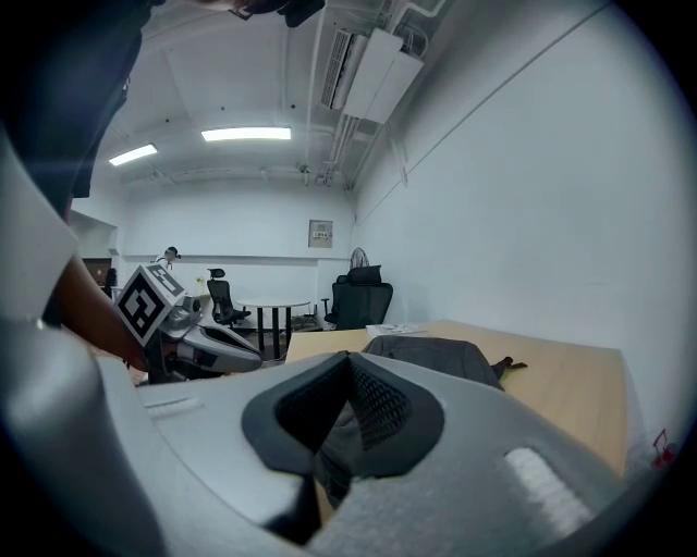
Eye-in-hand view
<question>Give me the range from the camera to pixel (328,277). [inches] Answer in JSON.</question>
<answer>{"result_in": 120.3}</answer>
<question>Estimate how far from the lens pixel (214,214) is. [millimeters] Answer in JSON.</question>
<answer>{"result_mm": 2535}</answer>
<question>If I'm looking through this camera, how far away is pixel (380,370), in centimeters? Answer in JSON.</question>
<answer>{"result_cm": 7.4}</answer>
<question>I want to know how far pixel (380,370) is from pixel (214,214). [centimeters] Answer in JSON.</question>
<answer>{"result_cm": 374.6}</answer>
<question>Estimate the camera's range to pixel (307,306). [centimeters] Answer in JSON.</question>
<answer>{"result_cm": 290.8}</answer>
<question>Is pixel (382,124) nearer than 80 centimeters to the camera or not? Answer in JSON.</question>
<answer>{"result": false}</answer>
